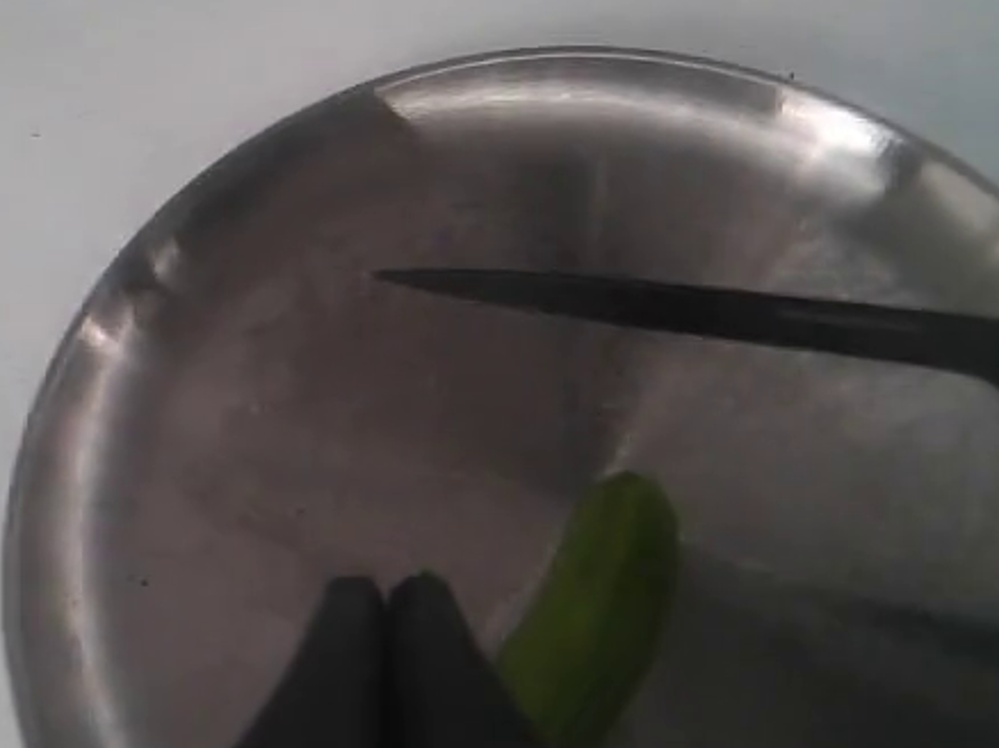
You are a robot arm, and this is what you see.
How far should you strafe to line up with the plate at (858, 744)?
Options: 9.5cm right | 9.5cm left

9.5cm right

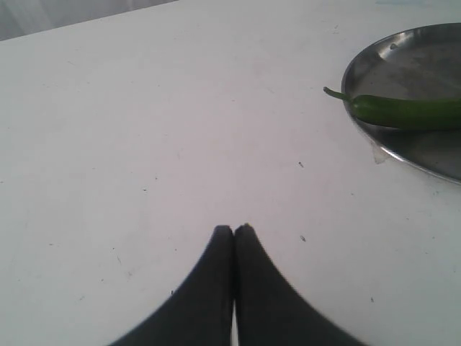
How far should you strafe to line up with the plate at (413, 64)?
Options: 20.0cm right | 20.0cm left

20.0cm right

